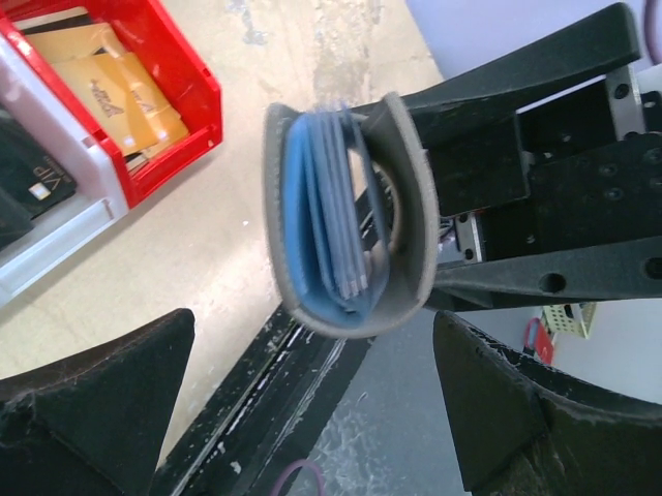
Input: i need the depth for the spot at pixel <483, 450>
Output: 99 millimetres.
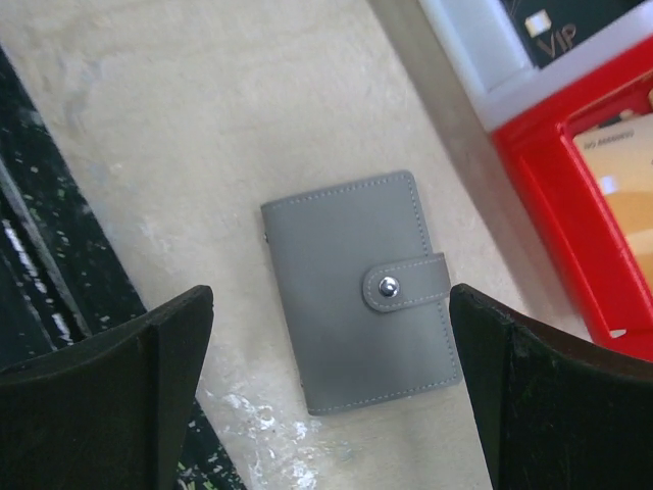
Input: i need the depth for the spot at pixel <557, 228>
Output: 176 millimetres.
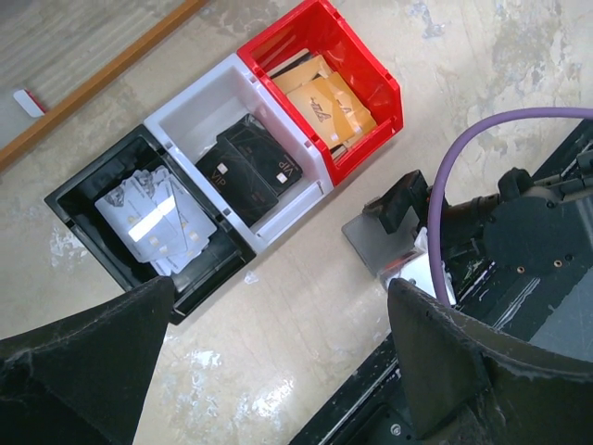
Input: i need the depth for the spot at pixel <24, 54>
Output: 420 millimetres.
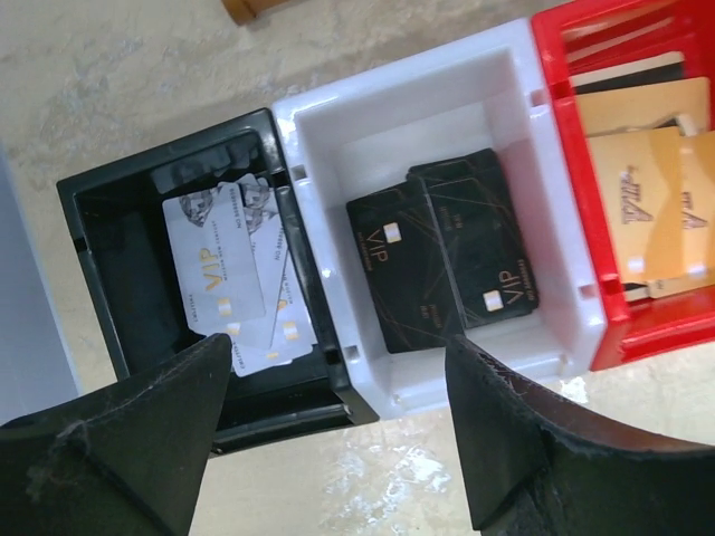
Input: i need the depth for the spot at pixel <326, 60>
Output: 276 millimetres.
